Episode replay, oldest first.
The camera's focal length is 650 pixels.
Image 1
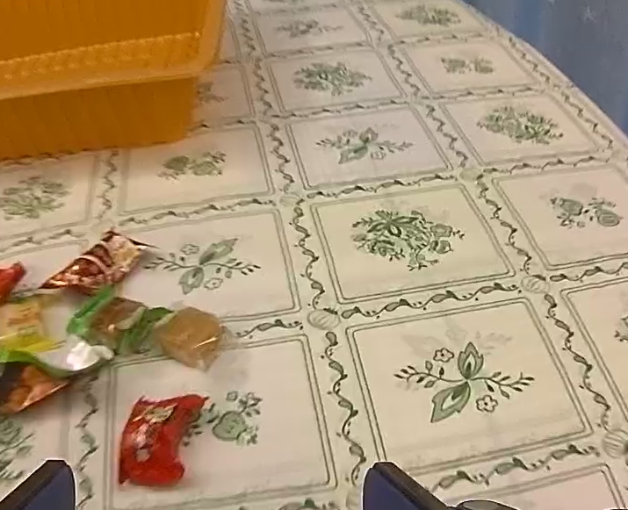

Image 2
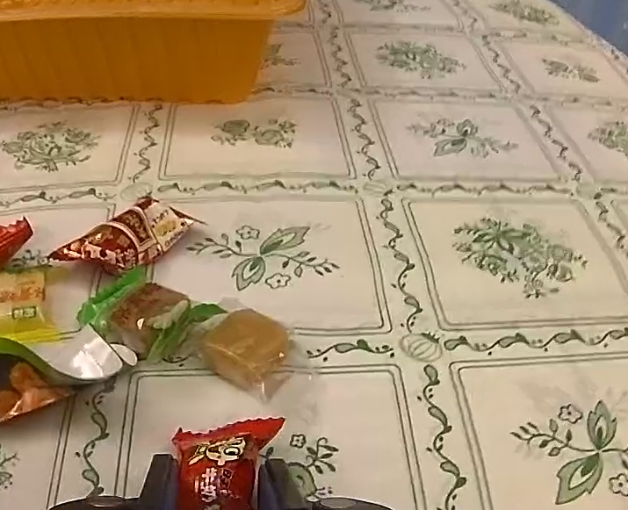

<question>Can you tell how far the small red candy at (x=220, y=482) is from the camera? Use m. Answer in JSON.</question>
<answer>{"answer_m": 0.132}</answer>
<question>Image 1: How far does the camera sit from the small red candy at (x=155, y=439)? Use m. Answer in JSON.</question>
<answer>{"answer_m": 0.220}</answer>
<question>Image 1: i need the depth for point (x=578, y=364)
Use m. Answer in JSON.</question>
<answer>{"answer_m": 0.254}</answer>
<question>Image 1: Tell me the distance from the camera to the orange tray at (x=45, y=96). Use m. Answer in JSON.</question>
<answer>{"answer_m": 0.347}</answer>
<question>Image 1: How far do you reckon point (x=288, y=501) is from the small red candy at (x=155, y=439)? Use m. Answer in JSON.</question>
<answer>{"answer_m": 0.052}</answer>
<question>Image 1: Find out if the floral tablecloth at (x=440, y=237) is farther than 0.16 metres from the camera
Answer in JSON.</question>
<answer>{"answer": true}</answer>
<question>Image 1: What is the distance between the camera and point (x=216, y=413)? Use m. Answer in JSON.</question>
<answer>{"answer_m": 0.246}</answer>
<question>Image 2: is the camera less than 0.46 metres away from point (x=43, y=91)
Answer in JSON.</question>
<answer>{"answer": true}</answer>
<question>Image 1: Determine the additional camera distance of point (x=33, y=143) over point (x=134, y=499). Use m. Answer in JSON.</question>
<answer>{"answer_m": 0.164}</answer>
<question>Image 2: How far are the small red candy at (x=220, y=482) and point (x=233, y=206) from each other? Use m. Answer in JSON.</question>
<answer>{"answer_m": 0.146}</answer>
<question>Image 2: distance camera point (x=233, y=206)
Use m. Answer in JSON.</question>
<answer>{"answer_m": 0.260}</answer>
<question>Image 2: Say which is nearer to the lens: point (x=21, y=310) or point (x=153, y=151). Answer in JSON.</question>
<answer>{"answer": "point (x=21, y=310)"}</answer>
